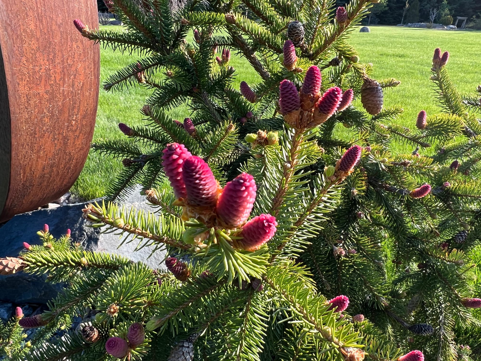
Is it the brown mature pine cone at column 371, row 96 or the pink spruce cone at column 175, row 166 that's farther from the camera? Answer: The brown mature pine cone
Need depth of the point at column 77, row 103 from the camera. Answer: 26.0 in
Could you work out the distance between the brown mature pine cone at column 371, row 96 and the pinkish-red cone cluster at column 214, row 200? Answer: 11.7 in
